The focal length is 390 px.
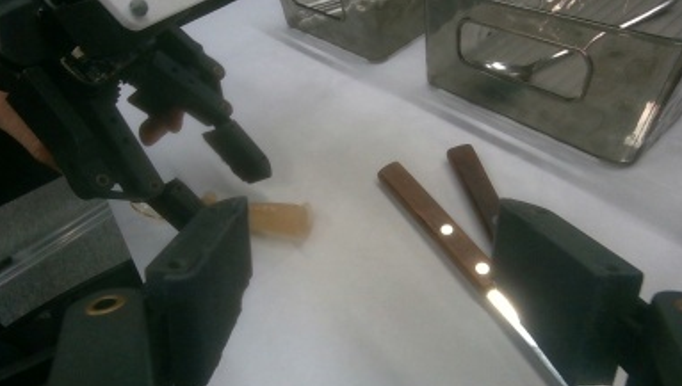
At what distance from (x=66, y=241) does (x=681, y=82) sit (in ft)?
4.890

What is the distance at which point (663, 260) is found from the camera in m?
0.179

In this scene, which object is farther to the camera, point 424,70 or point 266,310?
point 424,70

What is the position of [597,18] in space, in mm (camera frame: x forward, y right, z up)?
(316, 209, 142)

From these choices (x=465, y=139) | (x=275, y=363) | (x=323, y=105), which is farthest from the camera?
(x=323, y=105)

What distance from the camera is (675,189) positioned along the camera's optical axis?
7.96 inches

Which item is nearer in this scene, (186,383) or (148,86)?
(186,383)

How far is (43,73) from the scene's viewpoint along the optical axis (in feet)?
0.494

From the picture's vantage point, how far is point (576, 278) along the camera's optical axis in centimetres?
7.1

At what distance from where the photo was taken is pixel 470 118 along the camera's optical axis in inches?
10.56

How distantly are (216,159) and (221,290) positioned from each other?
22.9cm

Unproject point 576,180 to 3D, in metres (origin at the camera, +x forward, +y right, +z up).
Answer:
(0.218, 0.132, 0.007)

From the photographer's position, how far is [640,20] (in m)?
0.302

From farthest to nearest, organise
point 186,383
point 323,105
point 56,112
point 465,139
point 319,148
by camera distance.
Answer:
point 323,105 → point 319,148 → point 465,139 → point 56,112 → point 186,383

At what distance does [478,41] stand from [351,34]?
0.345ft

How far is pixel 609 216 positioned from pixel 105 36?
9.71 inches

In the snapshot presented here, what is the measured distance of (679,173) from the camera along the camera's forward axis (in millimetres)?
208

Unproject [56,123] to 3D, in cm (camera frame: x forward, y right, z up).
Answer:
(15.1, -11.3, 2.8)

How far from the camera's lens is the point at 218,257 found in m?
0.076

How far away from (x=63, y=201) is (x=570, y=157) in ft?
5.212

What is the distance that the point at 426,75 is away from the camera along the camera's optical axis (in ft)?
1.019

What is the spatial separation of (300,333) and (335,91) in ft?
0.664
